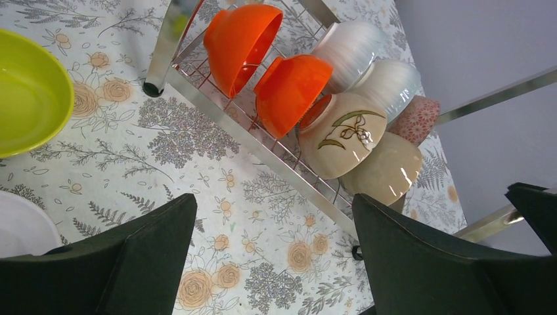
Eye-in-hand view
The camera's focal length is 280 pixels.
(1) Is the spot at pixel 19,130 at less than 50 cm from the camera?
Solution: Yep.
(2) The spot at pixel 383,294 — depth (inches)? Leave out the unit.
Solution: 4.2
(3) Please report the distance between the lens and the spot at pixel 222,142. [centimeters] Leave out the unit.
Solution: 37.3
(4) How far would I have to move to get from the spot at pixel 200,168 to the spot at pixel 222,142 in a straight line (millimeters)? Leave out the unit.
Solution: 49
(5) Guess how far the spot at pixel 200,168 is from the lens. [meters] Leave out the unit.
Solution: 0.347
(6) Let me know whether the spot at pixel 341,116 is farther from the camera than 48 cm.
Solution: Nope.
